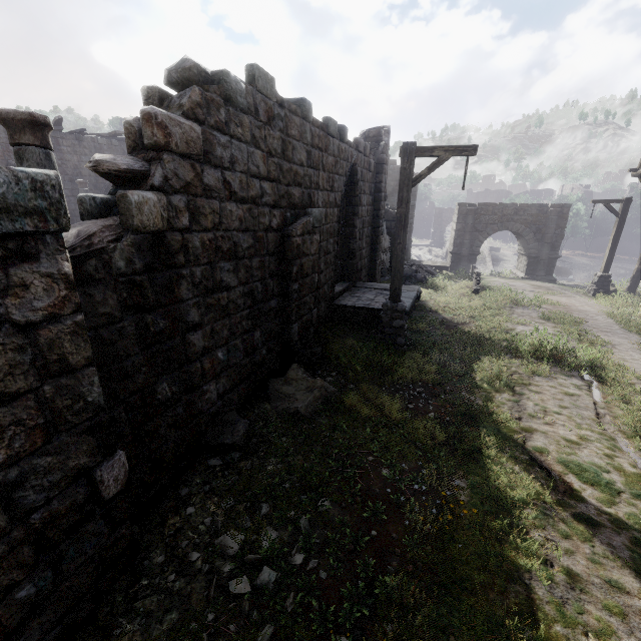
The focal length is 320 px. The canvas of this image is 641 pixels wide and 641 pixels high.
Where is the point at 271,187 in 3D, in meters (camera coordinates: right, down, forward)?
(-0.85, -2.31, 5.59)

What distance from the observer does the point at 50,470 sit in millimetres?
2385

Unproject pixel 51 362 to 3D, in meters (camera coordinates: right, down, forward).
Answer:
(-1.94, 0.30, 2.31)

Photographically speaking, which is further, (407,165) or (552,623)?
(407,165)

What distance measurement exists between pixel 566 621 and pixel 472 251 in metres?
26.4

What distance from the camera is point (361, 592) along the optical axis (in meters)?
3.03

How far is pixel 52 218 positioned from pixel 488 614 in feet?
15.2

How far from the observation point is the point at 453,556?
3.23 m

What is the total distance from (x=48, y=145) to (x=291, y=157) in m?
3.82

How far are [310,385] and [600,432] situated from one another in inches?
187

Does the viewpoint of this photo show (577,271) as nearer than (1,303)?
No

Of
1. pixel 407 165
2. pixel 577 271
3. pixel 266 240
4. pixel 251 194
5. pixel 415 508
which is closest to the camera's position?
pixel 415 508

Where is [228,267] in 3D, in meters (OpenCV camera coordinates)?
(-1.35, -0.77, 4.72)

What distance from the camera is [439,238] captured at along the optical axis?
54.6 meters

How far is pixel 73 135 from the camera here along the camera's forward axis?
66.5 feet

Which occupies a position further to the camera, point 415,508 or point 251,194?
point 251,194

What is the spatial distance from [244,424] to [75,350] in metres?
2.85

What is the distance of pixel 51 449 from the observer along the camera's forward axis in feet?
7.80

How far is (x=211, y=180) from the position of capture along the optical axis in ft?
13.6

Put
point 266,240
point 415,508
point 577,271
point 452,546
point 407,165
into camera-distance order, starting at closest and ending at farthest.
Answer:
point 452,546 → point 415,508 → point 266,240 → point 407,165 → point 577,271

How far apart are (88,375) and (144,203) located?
67.5 inches

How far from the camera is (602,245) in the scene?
63250 millimetres

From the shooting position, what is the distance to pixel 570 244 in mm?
64312
